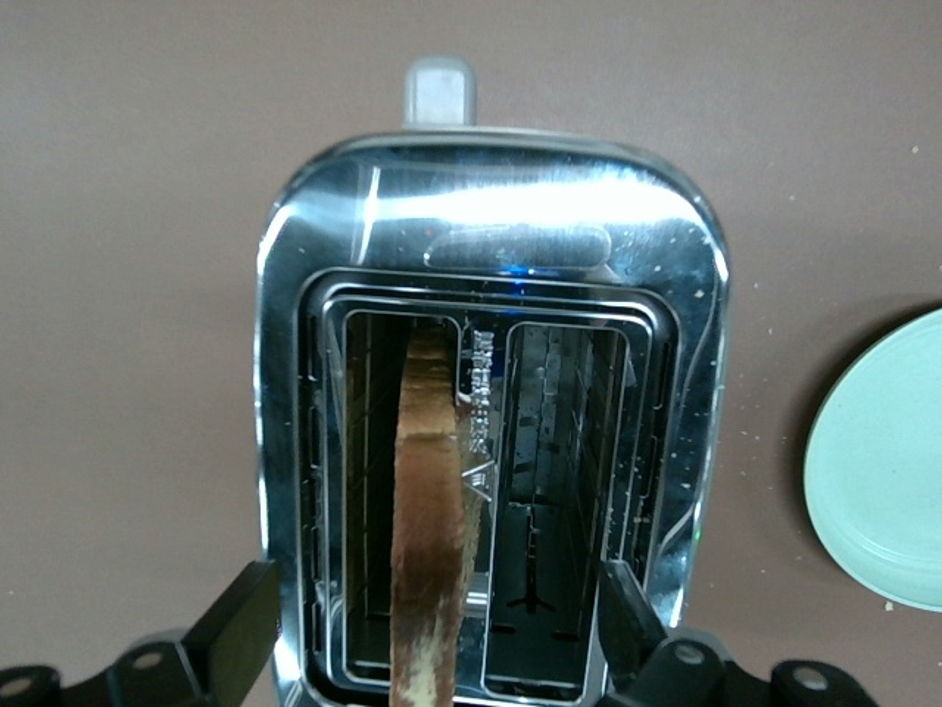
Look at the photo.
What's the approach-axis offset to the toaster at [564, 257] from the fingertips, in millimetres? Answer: 10 mm.
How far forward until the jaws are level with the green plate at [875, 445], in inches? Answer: 7.2 in.
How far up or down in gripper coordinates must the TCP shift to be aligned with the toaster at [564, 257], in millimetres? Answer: Up by 92 mm.
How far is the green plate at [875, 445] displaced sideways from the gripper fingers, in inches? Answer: Right by 10.0 in.
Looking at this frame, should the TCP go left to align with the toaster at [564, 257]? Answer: Nope.
